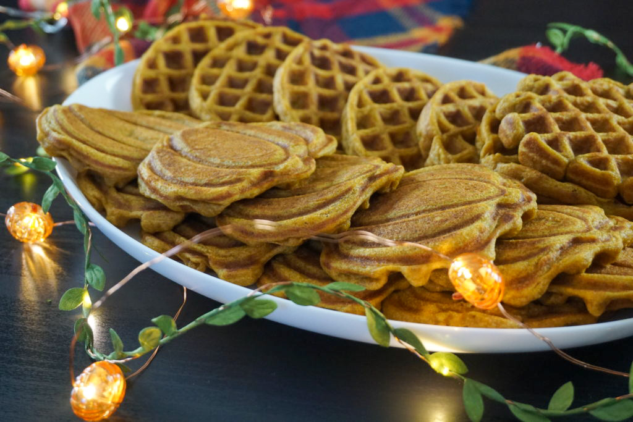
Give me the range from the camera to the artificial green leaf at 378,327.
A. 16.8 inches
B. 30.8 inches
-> A. 16.8 inches
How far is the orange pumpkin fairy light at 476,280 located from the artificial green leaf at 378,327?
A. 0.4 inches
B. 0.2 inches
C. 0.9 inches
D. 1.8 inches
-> D. 1.8 inches
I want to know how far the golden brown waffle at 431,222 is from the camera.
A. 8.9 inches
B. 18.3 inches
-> B. 18.3 inches
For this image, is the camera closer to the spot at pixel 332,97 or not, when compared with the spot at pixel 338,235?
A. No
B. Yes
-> A. No
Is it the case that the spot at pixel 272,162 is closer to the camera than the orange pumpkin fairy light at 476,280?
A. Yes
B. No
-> B. No
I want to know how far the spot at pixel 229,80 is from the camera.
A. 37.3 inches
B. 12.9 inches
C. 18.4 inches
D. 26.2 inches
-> D. 26.2 inches
